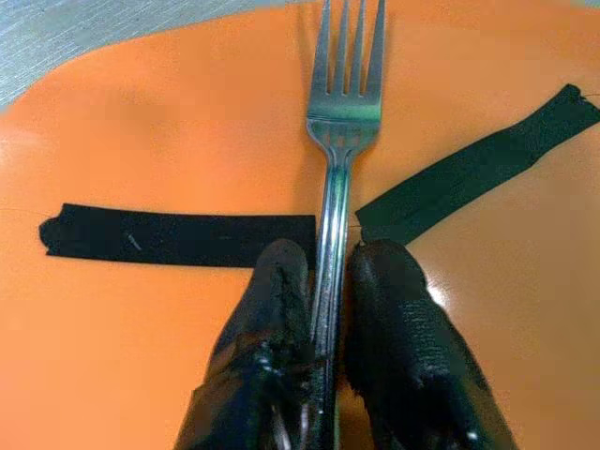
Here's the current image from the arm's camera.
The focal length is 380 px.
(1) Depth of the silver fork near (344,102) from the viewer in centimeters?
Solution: 11.8 centimeters
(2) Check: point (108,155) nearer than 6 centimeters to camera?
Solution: Nope
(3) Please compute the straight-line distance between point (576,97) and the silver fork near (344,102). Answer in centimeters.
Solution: 7.3 centimeters
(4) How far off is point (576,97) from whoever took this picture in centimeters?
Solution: 11.9 centimeters
